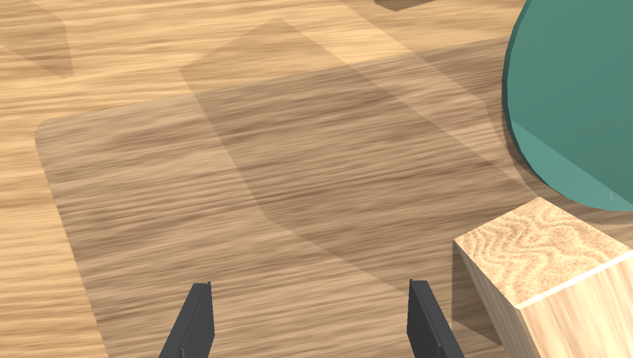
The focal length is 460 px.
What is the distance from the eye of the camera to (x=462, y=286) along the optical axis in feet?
0.573

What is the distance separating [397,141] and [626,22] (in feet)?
0.267

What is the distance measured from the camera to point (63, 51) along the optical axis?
0.145 metres

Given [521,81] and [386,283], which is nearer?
[521,81]

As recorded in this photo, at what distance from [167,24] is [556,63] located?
4.91 inches

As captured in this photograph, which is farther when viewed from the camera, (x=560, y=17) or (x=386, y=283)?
(x=386, y=283)

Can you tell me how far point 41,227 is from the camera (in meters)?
0.159

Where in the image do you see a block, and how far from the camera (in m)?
(552, 283), 0.124 m

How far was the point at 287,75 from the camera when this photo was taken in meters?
0.151

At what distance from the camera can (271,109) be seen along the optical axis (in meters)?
0.153

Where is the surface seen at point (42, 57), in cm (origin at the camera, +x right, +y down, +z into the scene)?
(-8.5, -3.8, 14.5)

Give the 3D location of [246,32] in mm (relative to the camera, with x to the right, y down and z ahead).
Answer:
(-22, -46, 147)

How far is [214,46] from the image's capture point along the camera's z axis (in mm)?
147

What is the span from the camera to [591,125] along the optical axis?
157 mm

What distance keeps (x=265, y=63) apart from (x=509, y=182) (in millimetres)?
94

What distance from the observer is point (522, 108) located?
6.06 inches

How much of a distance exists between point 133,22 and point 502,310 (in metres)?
0.144
